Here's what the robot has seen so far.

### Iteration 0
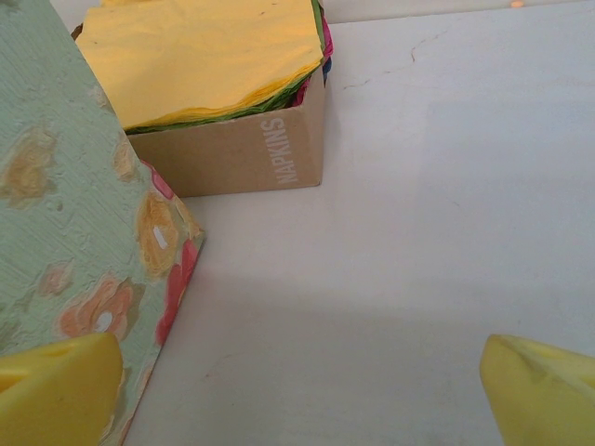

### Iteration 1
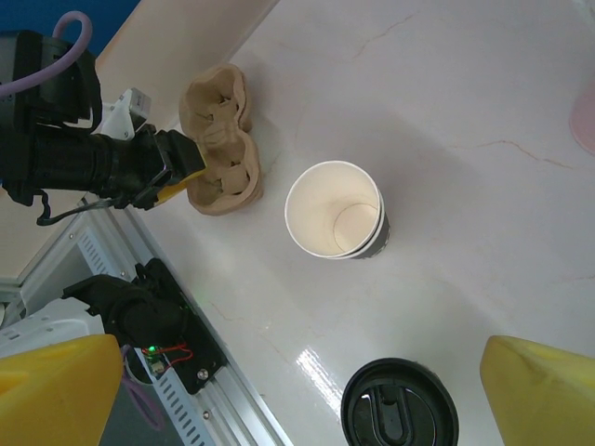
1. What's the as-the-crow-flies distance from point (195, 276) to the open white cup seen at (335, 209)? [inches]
9.3 inches
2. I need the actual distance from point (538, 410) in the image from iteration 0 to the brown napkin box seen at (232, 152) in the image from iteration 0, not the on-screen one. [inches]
7.0 inches
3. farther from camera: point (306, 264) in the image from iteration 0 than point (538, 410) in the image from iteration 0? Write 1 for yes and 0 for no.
1
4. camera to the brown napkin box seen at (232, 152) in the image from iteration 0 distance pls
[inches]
8.2 inches
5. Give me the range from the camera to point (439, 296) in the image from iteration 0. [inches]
6.7 inches
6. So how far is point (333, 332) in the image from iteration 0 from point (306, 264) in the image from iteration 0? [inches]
1.6 inches
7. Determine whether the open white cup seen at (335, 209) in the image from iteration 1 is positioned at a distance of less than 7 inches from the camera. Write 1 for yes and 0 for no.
0
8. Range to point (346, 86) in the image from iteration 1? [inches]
19.2 inches
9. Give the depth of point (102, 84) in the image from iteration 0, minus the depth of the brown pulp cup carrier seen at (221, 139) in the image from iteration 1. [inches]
-9.5 inches
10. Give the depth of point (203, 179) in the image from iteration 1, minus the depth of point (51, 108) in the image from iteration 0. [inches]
15.5 inches
